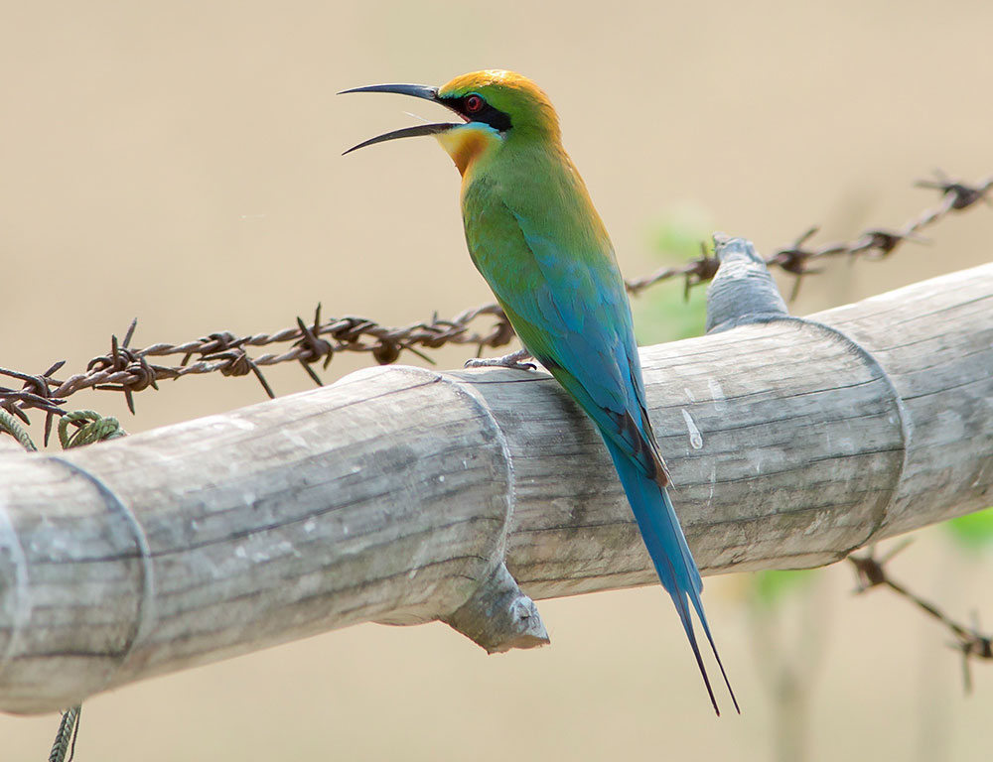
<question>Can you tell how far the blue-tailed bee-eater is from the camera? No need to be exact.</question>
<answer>61 cm.</answer>
